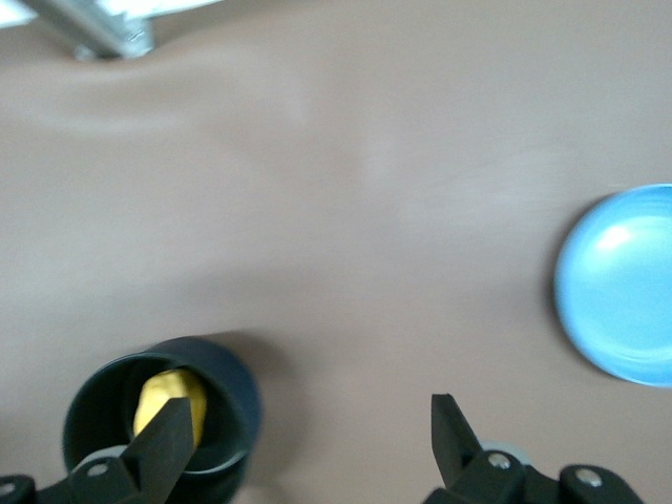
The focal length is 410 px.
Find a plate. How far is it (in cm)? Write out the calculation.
Position in the image: (614, 261)
Edge pixels: (613, 196), (613, 374)
Apparent span = 374 − 196 = 178 px
True span ≈ 18.0 cm
Distance from the camera = focal length × true span / apparent span = 410 × 18.0 / 178 = 41.5 cm
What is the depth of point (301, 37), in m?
0.426
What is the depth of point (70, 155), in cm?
44.3
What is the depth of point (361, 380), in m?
0.440
